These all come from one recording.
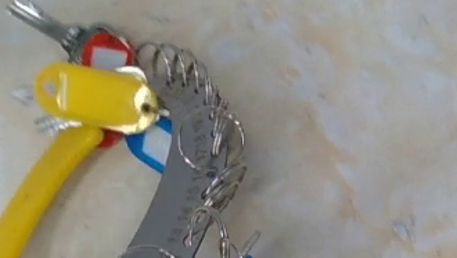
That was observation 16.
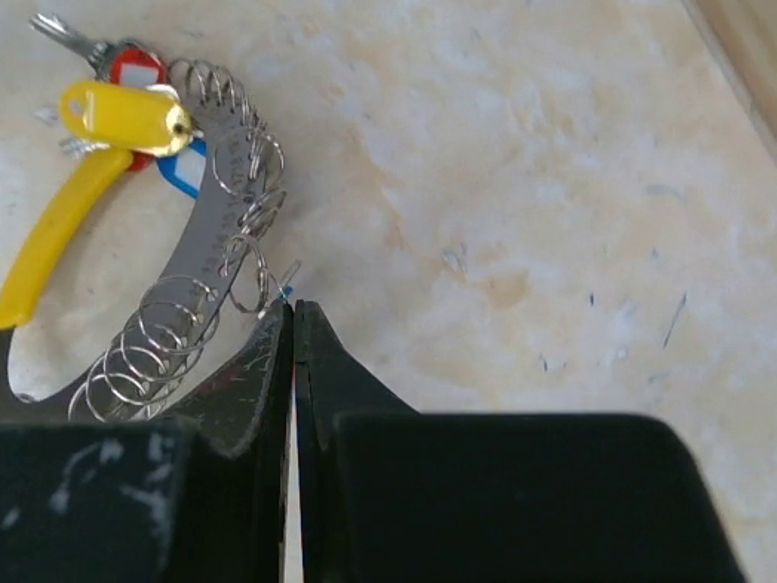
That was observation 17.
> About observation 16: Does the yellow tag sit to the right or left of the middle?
Left
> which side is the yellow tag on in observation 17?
Left
